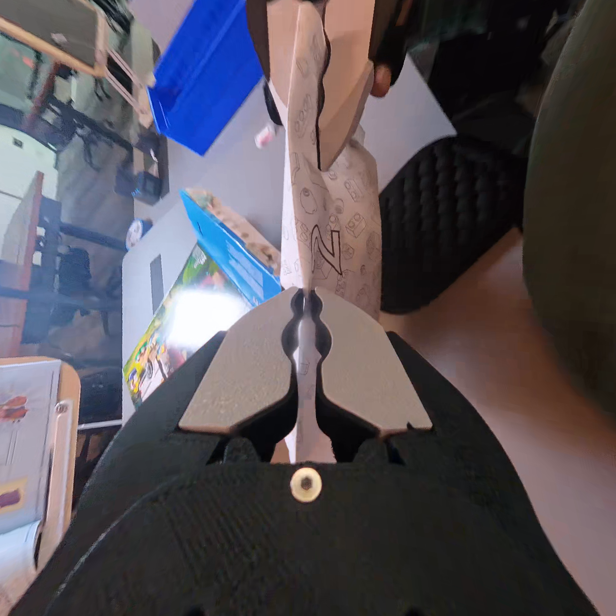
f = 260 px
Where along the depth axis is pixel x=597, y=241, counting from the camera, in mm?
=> 160
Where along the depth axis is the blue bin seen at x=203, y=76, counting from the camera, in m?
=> 0.495
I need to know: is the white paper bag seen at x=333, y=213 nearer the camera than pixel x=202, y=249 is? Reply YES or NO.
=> YES
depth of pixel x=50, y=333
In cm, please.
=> 288.1
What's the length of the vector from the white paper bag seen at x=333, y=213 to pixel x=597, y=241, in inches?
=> 6.5
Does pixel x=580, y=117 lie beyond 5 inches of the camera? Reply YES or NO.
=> YES
